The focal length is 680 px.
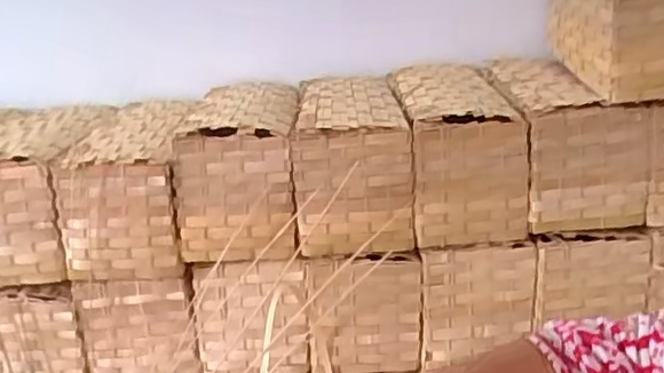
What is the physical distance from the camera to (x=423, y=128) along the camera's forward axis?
40.28 inches

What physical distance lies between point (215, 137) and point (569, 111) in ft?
1.755

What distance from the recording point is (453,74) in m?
1.256

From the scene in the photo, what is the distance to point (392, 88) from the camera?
49.73 inches

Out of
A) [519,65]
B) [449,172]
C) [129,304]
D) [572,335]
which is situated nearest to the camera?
[572,335]

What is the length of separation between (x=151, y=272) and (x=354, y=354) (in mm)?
367

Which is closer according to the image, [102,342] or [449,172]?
[449,172]

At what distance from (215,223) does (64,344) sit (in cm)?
34.1

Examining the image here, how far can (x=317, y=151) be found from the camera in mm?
1047

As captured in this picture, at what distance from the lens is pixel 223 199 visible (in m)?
1.072

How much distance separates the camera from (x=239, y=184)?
105.9 centimetres

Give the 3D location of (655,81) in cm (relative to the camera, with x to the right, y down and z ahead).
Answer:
(44.9, -14.6, 93.9)

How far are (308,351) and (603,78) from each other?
0.636 meters

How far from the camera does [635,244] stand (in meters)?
1.060

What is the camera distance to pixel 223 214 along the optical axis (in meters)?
1.078

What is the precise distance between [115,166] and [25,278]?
0.257 meters

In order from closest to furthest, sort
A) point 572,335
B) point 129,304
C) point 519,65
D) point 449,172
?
point 572,335, point 449,172, point 129,304, point 519,65

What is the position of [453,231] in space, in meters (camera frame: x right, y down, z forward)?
(0.192, 0.071, 1.067)

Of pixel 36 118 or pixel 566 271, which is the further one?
pixel 36 118

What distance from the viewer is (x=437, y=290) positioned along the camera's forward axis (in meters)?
1.097

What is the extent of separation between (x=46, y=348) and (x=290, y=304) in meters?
0.420

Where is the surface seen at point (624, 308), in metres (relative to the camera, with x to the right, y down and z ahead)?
(0.479, 0.200, 1.107)

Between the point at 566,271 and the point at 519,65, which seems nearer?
the point at 566,271
